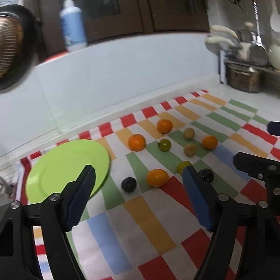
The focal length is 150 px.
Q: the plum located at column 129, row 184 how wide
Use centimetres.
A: 2.7 centimeters
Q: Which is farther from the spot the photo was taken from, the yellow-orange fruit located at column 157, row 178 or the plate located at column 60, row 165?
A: the plate
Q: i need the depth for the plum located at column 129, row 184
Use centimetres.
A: 24.3 centimeters
